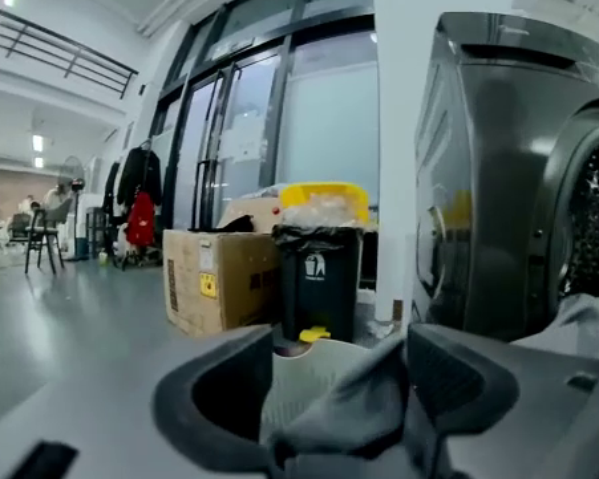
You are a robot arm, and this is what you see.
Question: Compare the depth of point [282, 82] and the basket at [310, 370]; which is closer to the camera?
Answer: The basket at [310, 370].

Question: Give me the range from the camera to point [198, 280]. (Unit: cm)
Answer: About 80.2 centimetres.

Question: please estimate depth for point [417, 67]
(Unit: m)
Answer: About 0.837 metres.

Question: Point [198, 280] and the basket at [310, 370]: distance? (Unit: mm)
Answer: About 625 millimetres.

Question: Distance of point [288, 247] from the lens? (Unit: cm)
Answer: About 81.9 centimetres.

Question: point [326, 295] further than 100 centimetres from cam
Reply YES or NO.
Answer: NO.

